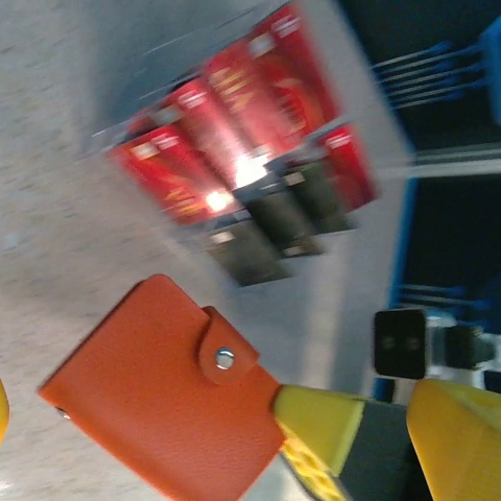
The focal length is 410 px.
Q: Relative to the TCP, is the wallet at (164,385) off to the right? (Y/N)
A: N
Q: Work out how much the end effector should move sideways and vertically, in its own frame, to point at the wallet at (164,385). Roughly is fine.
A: Move the gripper 2 cm left and 6 cm down.
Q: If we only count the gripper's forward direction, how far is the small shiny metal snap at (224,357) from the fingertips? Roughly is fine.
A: Roughly 8 cm.
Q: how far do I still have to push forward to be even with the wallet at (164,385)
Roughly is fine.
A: Around 6 cm forward.
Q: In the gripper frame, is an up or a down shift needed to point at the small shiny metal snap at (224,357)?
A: It's down in the gripper's frame.
